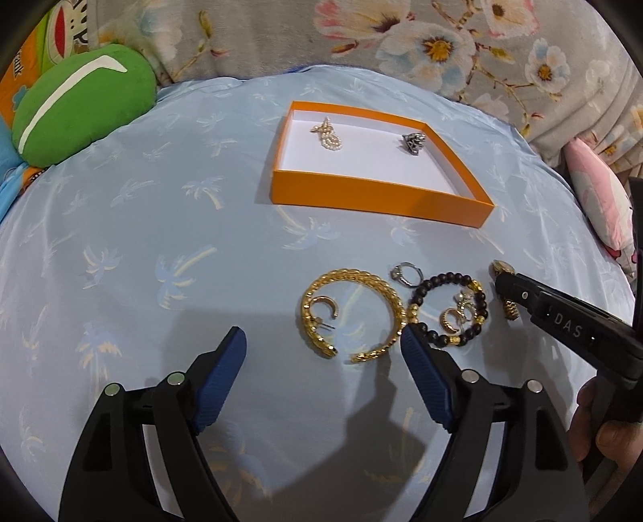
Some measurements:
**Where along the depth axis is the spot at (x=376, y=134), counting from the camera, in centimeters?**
31.4 cm

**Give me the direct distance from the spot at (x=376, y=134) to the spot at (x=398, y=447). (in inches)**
13.9 in

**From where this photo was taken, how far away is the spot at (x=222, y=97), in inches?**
12.7 in

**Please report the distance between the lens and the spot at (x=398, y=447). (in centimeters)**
9.4 cm

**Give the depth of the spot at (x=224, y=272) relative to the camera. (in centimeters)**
14.6 cm

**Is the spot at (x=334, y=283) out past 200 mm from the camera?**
No

